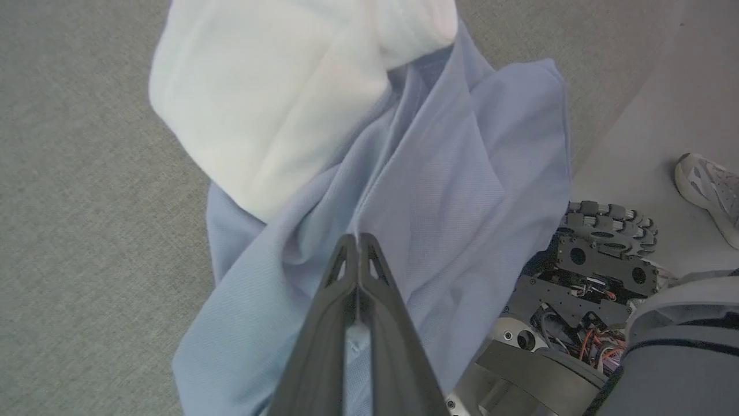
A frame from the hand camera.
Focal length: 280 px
Where along the depth axis is point (161, 191), counting from the camera (centimetres)? About 15.5 centimeters.
Please verify whether the lens is less than 8 centimeters from point (108, 96). No.
How far back from the lens is point (196, 288) (centimetres)? About 15.1 centimeters.
Report the depth value at point (148, 263). Answer in centimetres. About 14.9 centimeters.
Would you say point (62, 270) sits under 30 centimeters away from the camera? Yes.
